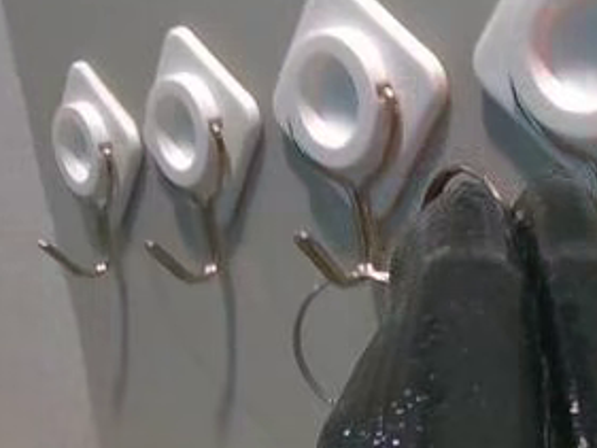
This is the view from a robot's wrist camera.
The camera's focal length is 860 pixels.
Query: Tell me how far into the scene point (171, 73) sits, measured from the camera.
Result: 233 millimetres.
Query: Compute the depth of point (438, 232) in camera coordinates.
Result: 81 millimetres.
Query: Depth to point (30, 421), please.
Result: 362 millimetres.
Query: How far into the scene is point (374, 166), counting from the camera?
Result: 176 millimetres.
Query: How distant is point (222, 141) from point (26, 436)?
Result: 200 millimetres.
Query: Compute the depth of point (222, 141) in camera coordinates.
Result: 219 millimetres.
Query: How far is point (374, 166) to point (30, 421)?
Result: 236 millimetres.
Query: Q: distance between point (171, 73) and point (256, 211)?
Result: 45 millimetres.
